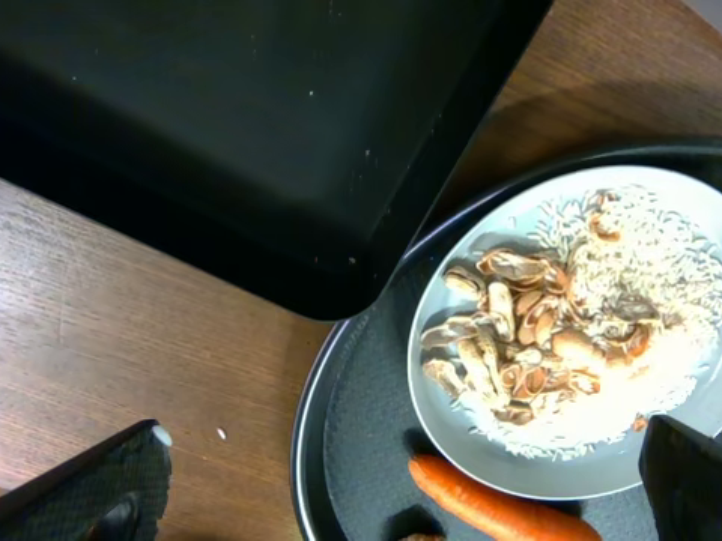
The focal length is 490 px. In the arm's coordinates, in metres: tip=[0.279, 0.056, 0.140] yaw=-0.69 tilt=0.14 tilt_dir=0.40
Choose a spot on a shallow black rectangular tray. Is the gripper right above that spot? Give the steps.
Shallow black rectangular tray: pixel (227, 122)
Going straight down, the gripper lands at: (388, 256)
Offset right in the image ≈ -0.069 m
Offset up in the image ≈ 0.055 m
Image right, in the arm's axes = (cos(yaw), sin(yaw)) = (cos(-0.69), sin(-0.69)) = (0.771, -0.637)
Image up, in the arm's axes = (-sin(yaw), cos(yaw)) = (0.637, 0.771)
Move = offset right × image right + offset up × image up = -0.069 × (0.771, -0.637) + 0.055 × (0.637, 0.771) = (-0.018, 0.086) m
New position = tip + move = (0.279, 0.056) + (-0.018, 0.086) = (0.261, 0.142) m
Distance to move = √((-0.018)² + 0.086²) = 0.088 m
Lined up (within 0.02 m)? 0.088 ≥ 0.02, so no
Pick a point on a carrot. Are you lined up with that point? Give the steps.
Carrot: pixel (506, 510)
Going straight down, the gripper lands at: (388, 256)
Offset right in the image ≈ 0.065 m
Offset up in the image ≈ -0.150 m
Image right, in the arm's axes = (cos(yaw), sin(yaw)) = (cos(-0.69), sin(-0.69)) = (0.771, -0.637)
Image up, in the arm's axes = (-sin(yaw), cos(yaw)) = (0.637, 0.771)
Move = offset right × image right + offset up × image up = 0.065 × (0.771, -0.637) + (-0.150) × (0.637, 0.771) = (-0.045, -0.157) m
New position = tip + move = (0.279, 0.056) + (-0.045, -0.157) = (0.234, -0.101) m
Distance to move = √((-0.045)² + (-0.157)²) = 0.163 m
Lined up (within 0.02 m)? 0.163 ≥ 0.02, so no
